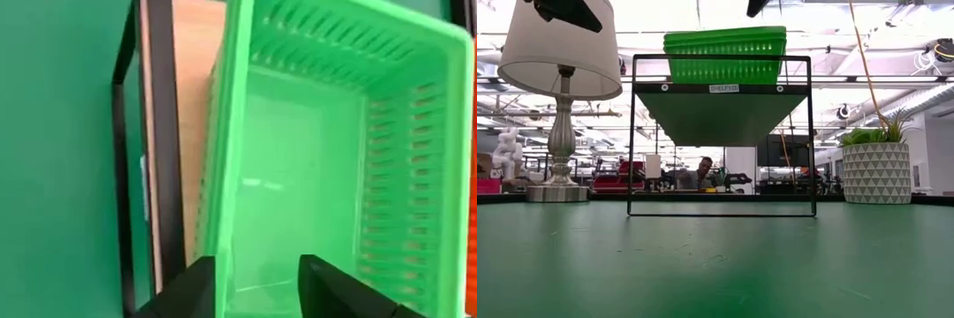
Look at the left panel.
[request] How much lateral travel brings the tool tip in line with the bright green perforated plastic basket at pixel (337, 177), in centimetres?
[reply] For the bright green perforated plastic basket at pixel (337, 177): 5.5cm right.
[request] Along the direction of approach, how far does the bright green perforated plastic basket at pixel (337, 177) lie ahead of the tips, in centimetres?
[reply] Still 11.1cm.
